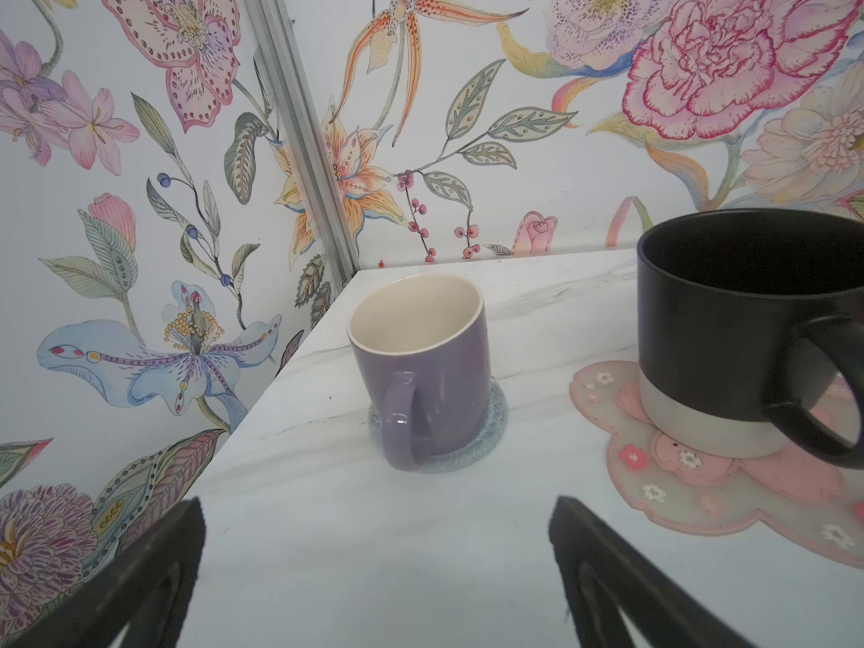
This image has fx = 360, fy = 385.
Q1. Is the black mug @ x=806, y=275 beyond where the jaws end up after a 5 centimeters advance along their pointing direction? Write 1 for yes and 0 for no.
A1. 1

Q2. Calculate the gripper-frame translation, excluding approach, that aligns the gripper with the black mug @ x=806, y=275.
A2. 21.4 centimeters to the right and 2.3 centimeters up, then it's aligned.

Q3. distance gripper fingertips→the knitted coaster @ x=467, y=455?
A3. Around 16.0 centimeters, I'd say.

Q4. Side offset from my fingertips to the lavender mug @ x=417, y=327?
A4. Roughly 3.0 centimeters to the right for the lavender mug @ x=417, y=327.

Q5. How far ahead of your fingertips is the lavender mug @ x=417, y=327, counting only the way the gripper faces?
A5. I'd say 18.0 centimeters.

